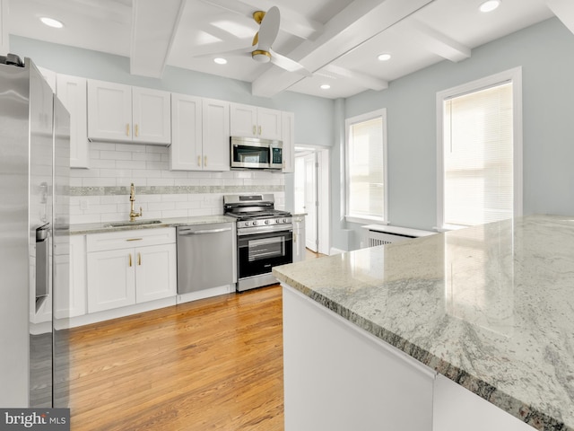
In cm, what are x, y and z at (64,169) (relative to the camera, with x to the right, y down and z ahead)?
(-121, -25, 157)

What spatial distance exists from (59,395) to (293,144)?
3679mm

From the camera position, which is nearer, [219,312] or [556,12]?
[556,12]

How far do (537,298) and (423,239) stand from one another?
88 cm

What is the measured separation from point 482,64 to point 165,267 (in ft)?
13.6

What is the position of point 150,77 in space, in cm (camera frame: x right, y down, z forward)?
(-167, -168, 353)

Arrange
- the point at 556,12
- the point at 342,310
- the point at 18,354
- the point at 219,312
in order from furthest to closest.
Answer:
the point at 219,312
the point at 556,12
the point at 18,354
the point at 342,310

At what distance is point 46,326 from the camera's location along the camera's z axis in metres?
1.22

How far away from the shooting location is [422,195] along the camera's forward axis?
395 centimetres

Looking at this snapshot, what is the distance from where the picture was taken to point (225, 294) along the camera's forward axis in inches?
141

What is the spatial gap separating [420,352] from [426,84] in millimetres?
4144

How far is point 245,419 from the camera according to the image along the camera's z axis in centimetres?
161

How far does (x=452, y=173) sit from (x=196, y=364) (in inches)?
138

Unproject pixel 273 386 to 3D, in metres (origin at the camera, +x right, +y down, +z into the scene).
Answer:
(-0.09, 1.11, 1.88)

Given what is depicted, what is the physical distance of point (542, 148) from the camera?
279 centimetres

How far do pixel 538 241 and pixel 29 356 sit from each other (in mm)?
2273

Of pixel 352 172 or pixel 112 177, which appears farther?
pixel 352 172

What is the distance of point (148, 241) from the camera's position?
300 cm

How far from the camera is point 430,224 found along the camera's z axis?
3.88 meters

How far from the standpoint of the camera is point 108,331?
2.65 meters

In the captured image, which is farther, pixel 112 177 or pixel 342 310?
pixel 112 177

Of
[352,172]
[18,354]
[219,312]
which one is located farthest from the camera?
[352,172]

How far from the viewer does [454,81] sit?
3518mm
